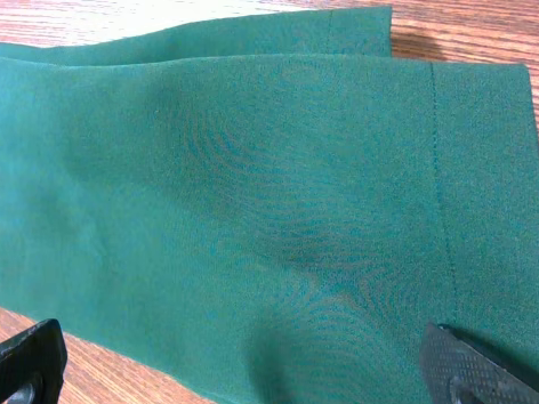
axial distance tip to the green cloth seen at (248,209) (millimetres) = 63
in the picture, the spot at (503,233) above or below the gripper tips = above
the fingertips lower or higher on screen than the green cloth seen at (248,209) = lower
